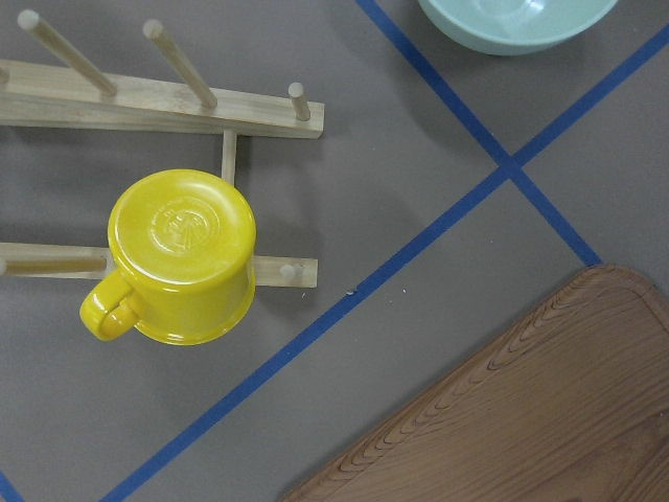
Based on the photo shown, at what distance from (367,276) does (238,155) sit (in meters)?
0.12

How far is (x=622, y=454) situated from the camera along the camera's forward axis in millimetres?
303

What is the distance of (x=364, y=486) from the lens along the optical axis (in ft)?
1.01

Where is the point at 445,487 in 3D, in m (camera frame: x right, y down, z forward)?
(0.070, 0.148, 0.305)

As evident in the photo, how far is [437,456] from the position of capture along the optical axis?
30.6cm

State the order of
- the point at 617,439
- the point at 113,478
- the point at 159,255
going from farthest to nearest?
1. the point at 113,478
2. the point at 617,439
3. the point at 159,255

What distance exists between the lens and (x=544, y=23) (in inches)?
12.12

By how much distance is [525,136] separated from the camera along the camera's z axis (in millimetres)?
325

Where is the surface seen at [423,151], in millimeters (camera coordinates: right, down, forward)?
(60, -69, 326)

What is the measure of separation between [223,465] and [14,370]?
6.16 inches

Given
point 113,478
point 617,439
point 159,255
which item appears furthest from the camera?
point 113,478

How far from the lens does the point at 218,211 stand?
0.756ft

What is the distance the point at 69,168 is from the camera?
33.2cm

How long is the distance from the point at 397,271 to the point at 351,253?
33 mm

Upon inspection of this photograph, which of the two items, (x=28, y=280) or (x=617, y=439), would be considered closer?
(x=617, y=439)

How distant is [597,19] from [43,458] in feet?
1.44

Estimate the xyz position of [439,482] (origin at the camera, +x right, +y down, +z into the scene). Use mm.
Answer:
(66, 145, 305)

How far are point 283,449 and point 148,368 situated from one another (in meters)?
0.10

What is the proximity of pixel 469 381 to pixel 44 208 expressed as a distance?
306 millimetres

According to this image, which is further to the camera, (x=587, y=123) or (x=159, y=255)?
(x=587, y=123)

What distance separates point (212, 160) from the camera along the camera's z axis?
32.9 cm

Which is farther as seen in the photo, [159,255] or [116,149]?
[116,149]

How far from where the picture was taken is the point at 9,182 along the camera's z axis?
332 mm
